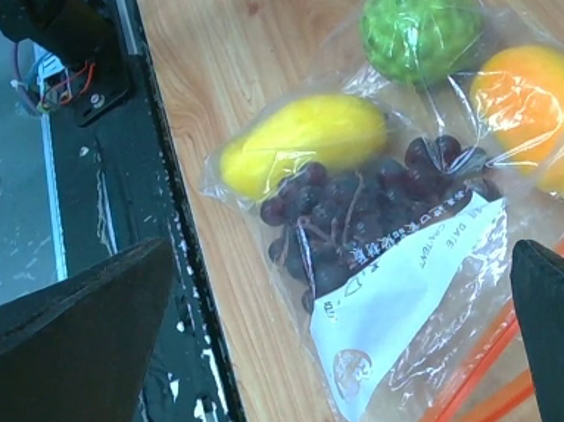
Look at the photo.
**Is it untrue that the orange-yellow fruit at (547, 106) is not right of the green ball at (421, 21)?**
Yes.

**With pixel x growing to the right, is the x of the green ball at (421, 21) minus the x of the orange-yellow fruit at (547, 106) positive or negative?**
Negative.

